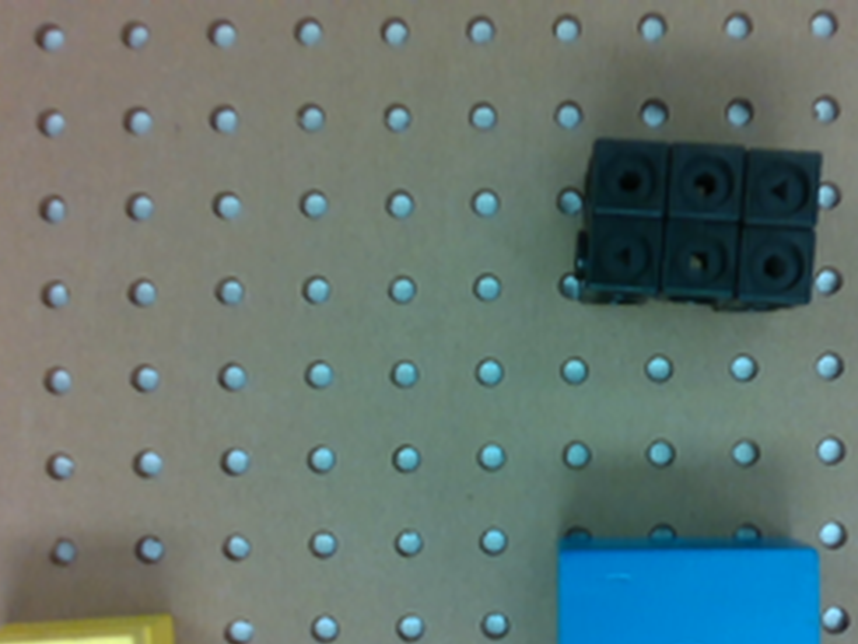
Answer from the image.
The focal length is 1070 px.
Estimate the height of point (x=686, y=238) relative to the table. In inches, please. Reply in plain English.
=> Relative to the table, the height of point (x=686, y=238) is 1.5 inches.
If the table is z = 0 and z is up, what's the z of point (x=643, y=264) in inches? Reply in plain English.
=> Relative to the table, the height of point (x=643, y=264) is 1.5 inches.
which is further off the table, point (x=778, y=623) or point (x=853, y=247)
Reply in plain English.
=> Of point (x=778, y=623) and point (x=853, y=247), point (x=778, y=623) is higher.
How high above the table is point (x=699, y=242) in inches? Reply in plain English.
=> Relative to the table, the height of point (x=699, y=242) is 1.5 inches.
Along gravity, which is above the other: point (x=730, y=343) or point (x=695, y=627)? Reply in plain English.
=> Of point (x=730, y=343) and point (x=695, y=627), point (x=695, y=627) is higher.
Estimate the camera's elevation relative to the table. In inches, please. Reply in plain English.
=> The lens's height over the table is 12.5 inches.
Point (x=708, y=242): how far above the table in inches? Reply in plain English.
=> Relative to the table, the height of point (x=708, y=242) is 1.5 inches.
